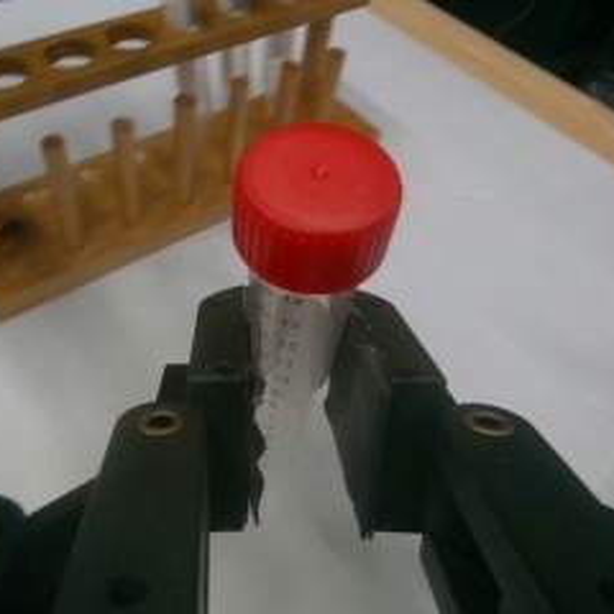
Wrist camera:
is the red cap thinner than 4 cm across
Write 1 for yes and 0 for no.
1

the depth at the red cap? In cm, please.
5.6 cm

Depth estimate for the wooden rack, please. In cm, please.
25.0 cm

